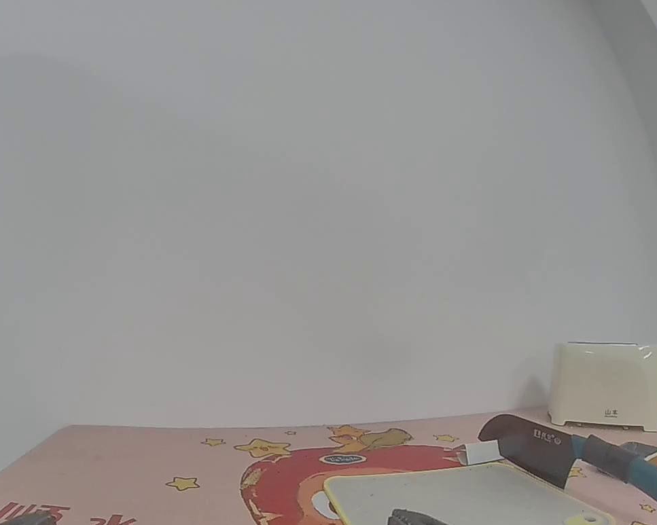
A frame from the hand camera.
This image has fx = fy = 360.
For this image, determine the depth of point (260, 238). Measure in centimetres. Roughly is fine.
The depth is 65 centimetres.
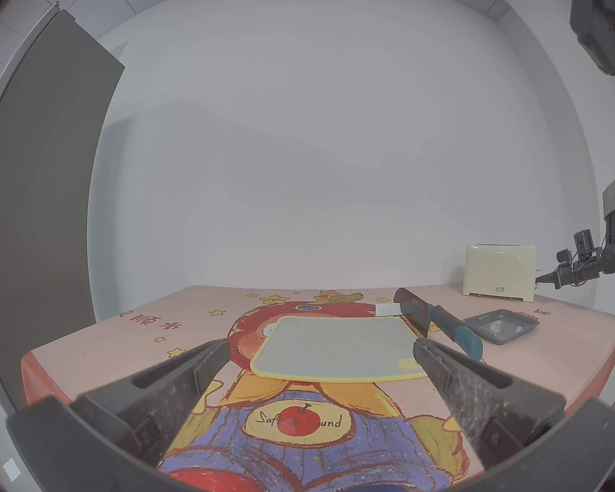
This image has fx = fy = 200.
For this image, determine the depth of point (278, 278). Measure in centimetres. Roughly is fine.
The depth is 66 centimetres.
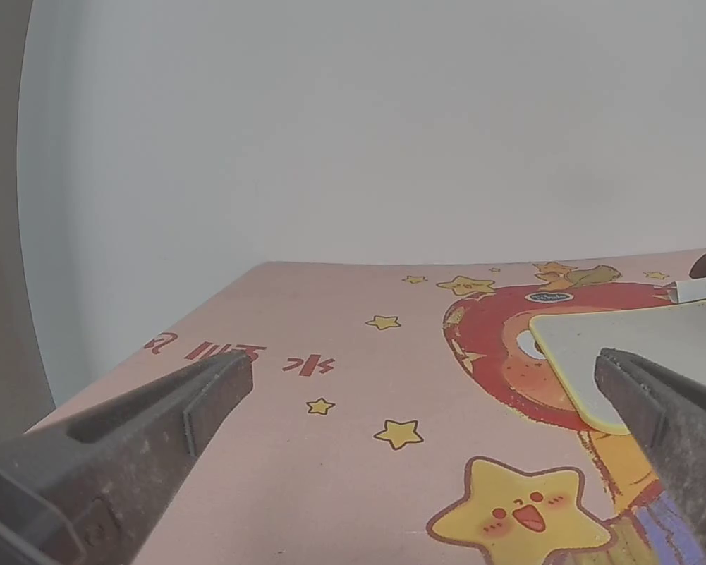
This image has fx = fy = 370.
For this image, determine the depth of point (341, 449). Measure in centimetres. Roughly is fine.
The depth is 23 centimetres.
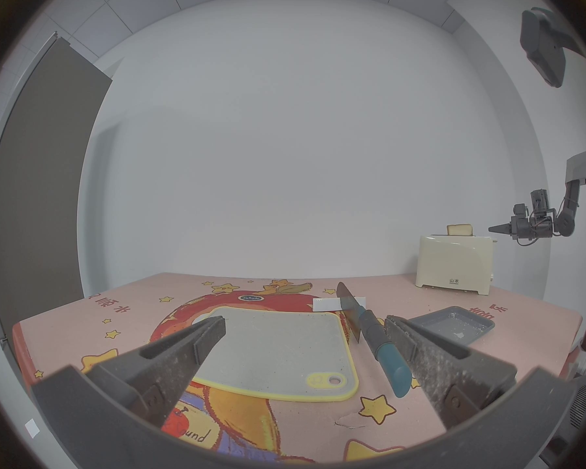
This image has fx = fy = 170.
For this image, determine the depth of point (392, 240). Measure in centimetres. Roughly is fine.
The depth is 59 centimetres.
